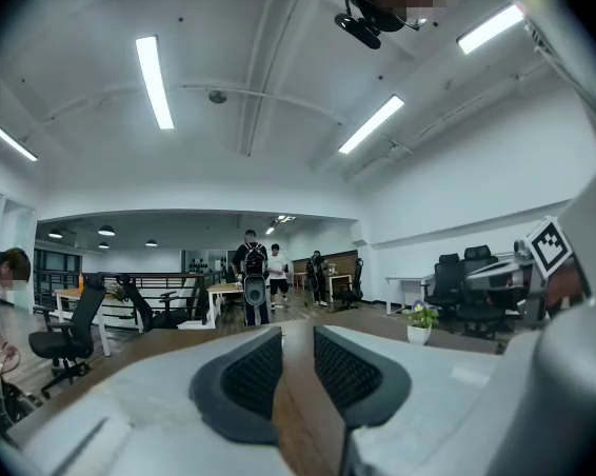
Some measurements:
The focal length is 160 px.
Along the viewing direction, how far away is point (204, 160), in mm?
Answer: It's 2494 millimetres away.
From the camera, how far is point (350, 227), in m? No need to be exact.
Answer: I'd say 4.01 metres.
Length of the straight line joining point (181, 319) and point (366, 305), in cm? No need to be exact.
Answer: roughly 354 centimetres
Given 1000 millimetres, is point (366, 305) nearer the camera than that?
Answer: No
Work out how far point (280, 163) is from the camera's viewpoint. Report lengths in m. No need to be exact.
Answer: 3.08 metres or so.
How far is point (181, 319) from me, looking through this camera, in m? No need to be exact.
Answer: Around 1.53 metres.
